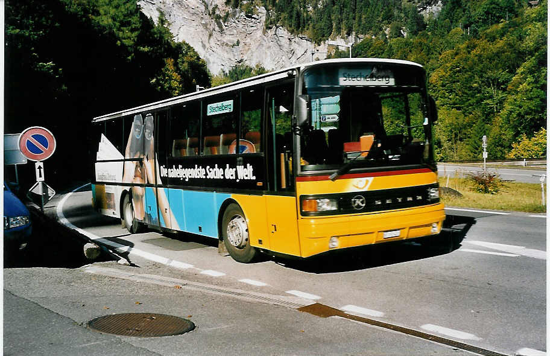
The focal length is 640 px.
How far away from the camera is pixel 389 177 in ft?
30.6

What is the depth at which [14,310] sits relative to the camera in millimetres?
6969

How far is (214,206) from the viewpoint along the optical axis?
1153 centimetres

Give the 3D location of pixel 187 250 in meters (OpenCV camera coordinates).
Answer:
(-1.70, 1.41, 12.55)

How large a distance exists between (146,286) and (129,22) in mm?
55702

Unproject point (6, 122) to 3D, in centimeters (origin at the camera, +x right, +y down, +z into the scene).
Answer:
(-1532, -318, 3662)

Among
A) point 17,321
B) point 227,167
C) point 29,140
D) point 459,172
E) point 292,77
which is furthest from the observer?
point 459,172

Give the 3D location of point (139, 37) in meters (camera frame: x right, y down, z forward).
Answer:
(-12.78, -13.23, 60.62)

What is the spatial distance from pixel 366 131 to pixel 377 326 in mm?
3579

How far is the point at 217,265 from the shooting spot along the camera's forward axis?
10.6 m

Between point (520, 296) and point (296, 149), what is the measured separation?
3454 mm

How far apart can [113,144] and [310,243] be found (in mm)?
9262

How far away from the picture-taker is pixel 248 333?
20.5 ft

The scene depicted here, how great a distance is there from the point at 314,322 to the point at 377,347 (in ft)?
3.60

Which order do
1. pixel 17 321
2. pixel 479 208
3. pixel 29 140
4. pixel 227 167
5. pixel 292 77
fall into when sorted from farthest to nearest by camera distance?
1. pixel 479 208
2. pixel 29 140
3. pixel 227 167
4. pixel 292 77
5. pixel 17 321

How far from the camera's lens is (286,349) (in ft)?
18.9

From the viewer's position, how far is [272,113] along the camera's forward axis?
9.81m

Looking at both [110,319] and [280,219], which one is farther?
[280,219]

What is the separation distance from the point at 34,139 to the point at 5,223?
416 cm

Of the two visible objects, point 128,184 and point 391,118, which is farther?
point 128,184

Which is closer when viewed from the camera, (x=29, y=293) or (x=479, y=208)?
(x=29, y=293)

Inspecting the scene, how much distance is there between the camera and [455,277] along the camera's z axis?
895cm

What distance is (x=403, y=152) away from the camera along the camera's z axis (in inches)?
378
